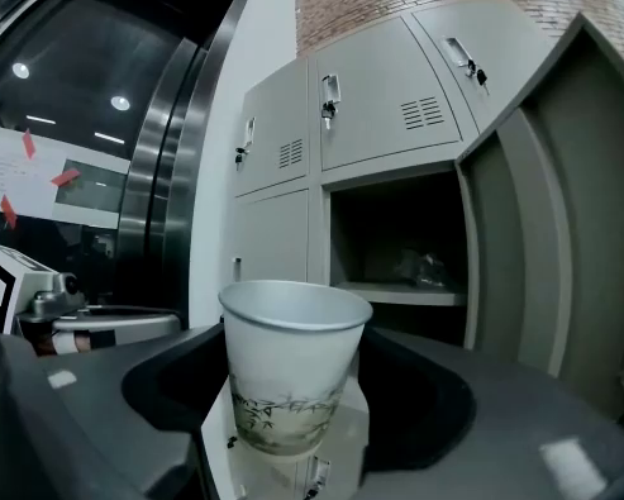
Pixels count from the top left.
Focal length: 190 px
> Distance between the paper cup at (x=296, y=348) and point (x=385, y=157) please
Close to 34.4 cm.
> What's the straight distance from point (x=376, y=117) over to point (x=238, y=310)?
Best guess: 40.5 cm.
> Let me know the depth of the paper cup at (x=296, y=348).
About 6.1 cm from the camera.
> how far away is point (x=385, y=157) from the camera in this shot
Close to 30.9 cm.
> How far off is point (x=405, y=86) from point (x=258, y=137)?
Around 40.2 cm.
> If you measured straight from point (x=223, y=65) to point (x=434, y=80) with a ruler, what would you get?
I get 74.2 cm.
